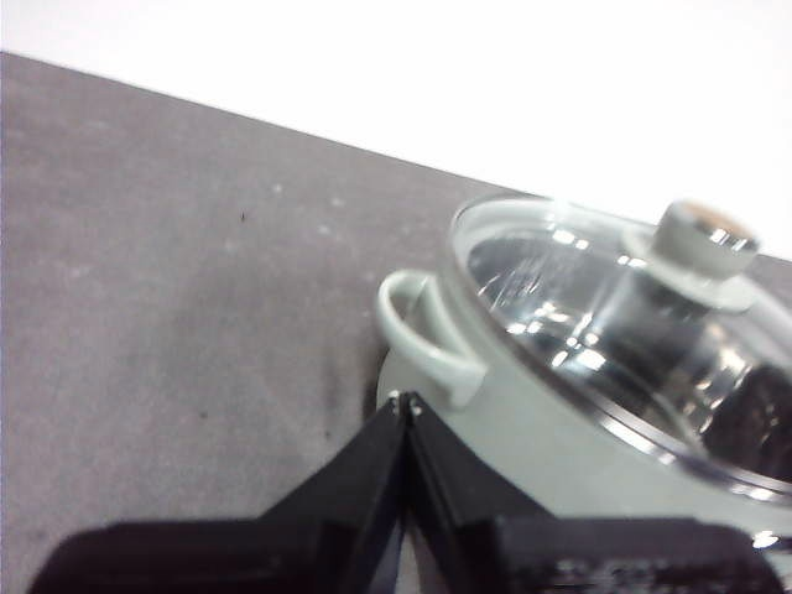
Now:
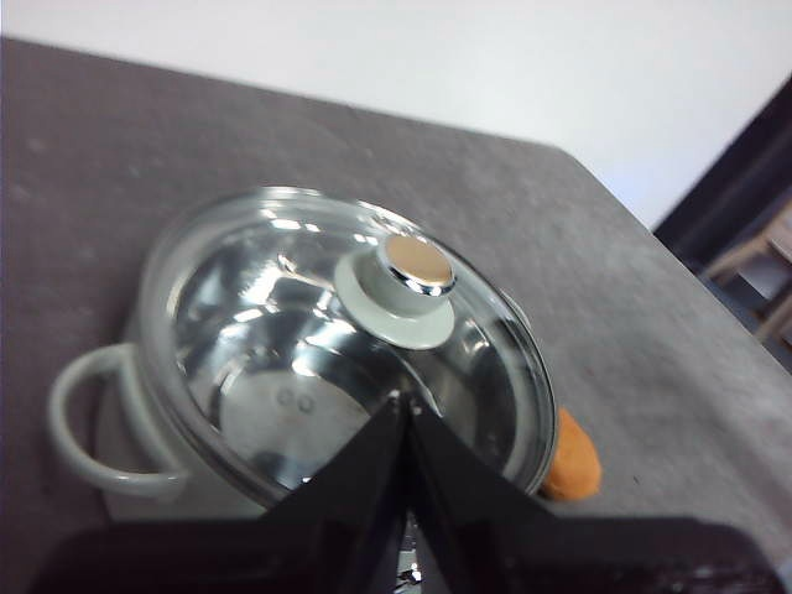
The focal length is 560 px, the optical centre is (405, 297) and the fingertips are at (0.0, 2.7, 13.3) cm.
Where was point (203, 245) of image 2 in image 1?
[489, 233]
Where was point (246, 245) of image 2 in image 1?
[521, 248]
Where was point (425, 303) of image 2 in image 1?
[722, 260]
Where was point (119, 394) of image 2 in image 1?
[424, 310]
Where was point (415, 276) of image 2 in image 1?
[717, 227]
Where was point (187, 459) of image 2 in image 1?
[484, 352]
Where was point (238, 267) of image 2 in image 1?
[511, 267]
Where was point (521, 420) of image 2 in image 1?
out of view
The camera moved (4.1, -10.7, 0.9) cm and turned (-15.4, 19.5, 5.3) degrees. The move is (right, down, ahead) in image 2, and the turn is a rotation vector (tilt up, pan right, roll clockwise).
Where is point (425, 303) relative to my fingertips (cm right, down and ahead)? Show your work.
Match in image 1: (722, 260)
Lens distortion: small
Without the rotation = (722, 260) rotated by (15.4, -19.5, -5.3) degrees = (503, 96)
Shift in y = 96 - 303 = -207 px
Pixels from centre = 96 - 297 = -201 px
Depth = (focal length * move down - pixels from centre * move ahead) / shift = (560 * (-10.7) - (-201) * 0.9) / (-207) = (-5992 - (-180.9)) / (-207) = -5811.1 / (-207) = 28.1 cm
Right of the camera = (x - centre x) * depth / focal length = (425 - 405) * 28.1 / 560 = 1.0 cm
Down from the camera = (y - centre y) * depth / focal length = (303 - 297) * 28.1 / 560 = 0.3 cm
From the fingertips = (right, down, depth) - fingertips = (1.0, 0.3, 28.1) - (0.0, 2.7, 13.3) = (1.0, -2.4, 14.8) cm
Between the fingers? no
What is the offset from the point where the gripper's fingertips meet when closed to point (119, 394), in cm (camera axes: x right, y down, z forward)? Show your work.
Match in image 1: (424, 310)
Lens distortion: small
Without the rotation = (424, 310) rotated by (15.4, -19.5, -5.3) degrees = (218, 160)
Shift in y = 160 - 394 = -234 px
Pixels from centre = 160 - 297 = -137 px
Depth = (focal length * move down - pixels from centre * move ahead) / shift = (560 * (-10.7) - (-137) * 0.9) / (-234) = (-5992 - (-123.3)) / (-234) = -5868.7 / (-234) = 25.1 cm
Right of the camera = (x - centre x) * depth / focal length = (119 - 405) * 25.1 / 560 = -12.8 cm
Down from the camera = (y - centre y) * depth / focal length = (394 - 297) * 25.1 / 560 = 4.3 cm
From the fingertips = (right, down, depth) - fingertips = (-12.8, 4.3, 25.1) - (0.0, 2.7, 13.3) = (-12.8, 1.6, 11.8) cm
Between the fingers? no
